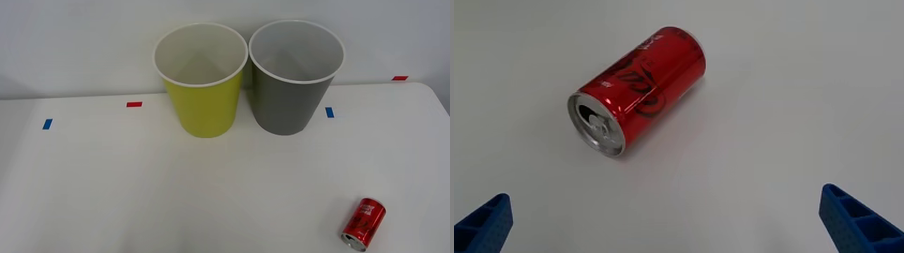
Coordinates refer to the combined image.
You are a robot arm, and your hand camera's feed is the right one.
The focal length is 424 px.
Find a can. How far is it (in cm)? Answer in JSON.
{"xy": [637, 89], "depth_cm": 28.4}
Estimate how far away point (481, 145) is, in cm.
31.2
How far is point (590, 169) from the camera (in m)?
0.290
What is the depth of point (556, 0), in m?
0.488
